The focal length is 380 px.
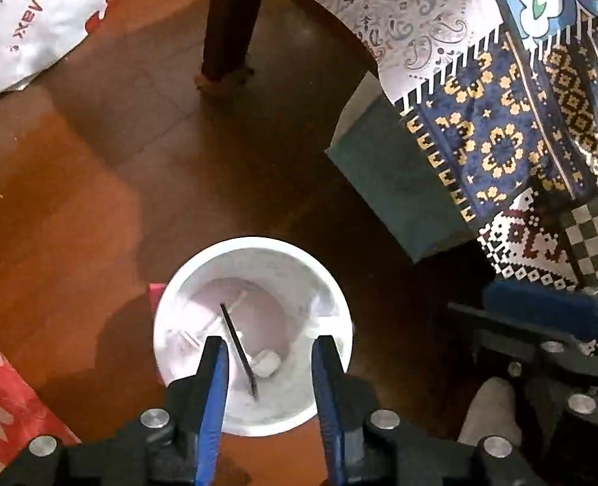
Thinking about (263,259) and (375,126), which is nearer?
(263,259)

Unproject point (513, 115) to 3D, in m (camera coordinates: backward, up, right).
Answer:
(-0.228, 0.092, 0.156)

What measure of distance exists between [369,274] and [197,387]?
0.522 meters

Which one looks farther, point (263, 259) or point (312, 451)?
point (312, 451)

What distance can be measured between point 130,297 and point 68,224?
0.146 meters

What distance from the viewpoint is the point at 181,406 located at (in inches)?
3.21

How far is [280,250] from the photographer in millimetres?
351

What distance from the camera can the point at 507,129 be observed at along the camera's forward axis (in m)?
0.233

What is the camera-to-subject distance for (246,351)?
1.573ft

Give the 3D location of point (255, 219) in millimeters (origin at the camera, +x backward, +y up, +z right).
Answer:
(-557, 35, -65)

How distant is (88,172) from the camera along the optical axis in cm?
49.7

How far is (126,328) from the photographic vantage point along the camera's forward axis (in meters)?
0.471

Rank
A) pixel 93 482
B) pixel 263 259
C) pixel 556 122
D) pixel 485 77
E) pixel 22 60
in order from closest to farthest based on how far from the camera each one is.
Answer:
pixel 93 482 < pixel 485 77 < pixel 556 122 < pixel 263 259 < pixel 22 60

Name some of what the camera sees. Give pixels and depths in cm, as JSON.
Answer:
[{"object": "round white plastic bin", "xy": [253, 343], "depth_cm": 48.1}, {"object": "teal box", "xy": [394, 178], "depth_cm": 52.6}, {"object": "brown wooden floor", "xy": [125, 153], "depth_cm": 51.9}, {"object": "patchwork patterned tablecloth", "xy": [546, 92], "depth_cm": 21.7}, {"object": "dark wooden table leg", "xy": [232, 0], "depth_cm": 40.1}]

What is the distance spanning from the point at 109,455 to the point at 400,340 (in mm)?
576

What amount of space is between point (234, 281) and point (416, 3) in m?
0.383

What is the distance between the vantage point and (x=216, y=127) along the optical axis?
571 millimetres

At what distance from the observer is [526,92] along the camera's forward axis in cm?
21.7
